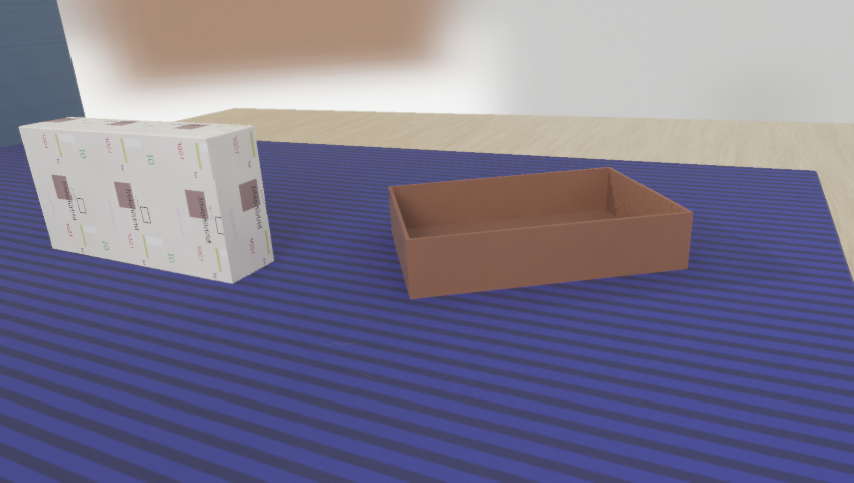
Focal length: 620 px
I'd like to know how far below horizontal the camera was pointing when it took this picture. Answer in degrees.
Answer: 21°
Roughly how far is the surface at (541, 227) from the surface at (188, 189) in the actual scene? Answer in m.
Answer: 0.191 meters
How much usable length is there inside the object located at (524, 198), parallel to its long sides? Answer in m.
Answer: 0.148 meters
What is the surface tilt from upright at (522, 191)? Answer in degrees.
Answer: 0°
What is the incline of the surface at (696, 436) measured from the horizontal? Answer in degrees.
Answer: 0°
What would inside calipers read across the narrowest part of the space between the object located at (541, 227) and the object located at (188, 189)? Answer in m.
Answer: 0.075 meters
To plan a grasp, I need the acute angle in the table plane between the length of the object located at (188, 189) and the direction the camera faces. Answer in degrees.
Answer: 62°
